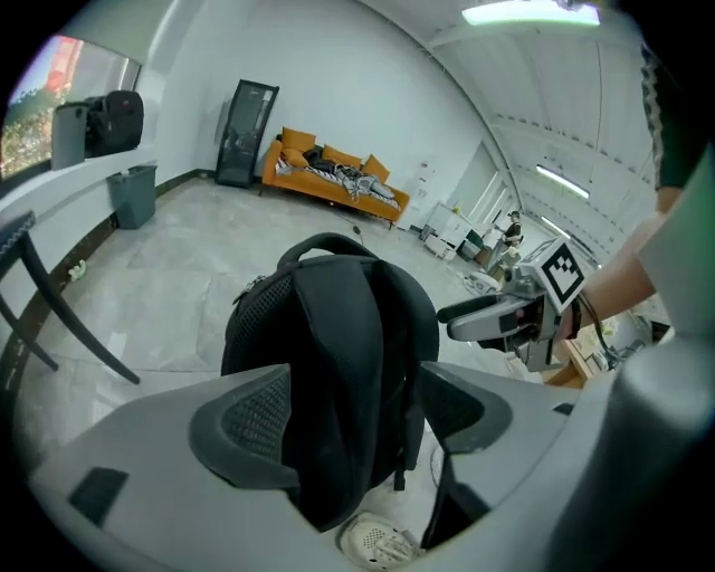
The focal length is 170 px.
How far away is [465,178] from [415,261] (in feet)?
11.327

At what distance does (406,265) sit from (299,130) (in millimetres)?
2250

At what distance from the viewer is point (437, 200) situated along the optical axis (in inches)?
137.79

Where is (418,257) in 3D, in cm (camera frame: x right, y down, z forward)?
(76.1, -30.9, 210.6)

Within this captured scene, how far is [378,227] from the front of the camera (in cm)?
243.4

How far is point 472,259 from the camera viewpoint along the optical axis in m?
4.065

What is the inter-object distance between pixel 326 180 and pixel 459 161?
3.311m

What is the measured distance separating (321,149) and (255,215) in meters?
1.549

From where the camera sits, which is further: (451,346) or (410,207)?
(410,207)

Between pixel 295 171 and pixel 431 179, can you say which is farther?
pixel 431 179

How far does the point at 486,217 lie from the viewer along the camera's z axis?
4872mm

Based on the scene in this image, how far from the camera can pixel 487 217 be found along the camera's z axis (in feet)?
16.090

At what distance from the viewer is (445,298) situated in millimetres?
1459

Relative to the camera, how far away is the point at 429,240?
2806 millimetres

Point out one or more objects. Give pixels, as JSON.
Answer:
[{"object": "backpack strap", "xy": [335, 335]}]

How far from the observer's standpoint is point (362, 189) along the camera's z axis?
1.934m

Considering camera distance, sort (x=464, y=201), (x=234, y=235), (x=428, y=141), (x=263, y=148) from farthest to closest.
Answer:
(x=464, y=201) > (x=428, y=141) > (x=263, y=148) > (x=234, y=235)

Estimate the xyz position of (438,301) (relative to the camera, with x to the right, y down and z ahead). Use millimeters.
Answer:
(675, 171, 1360)
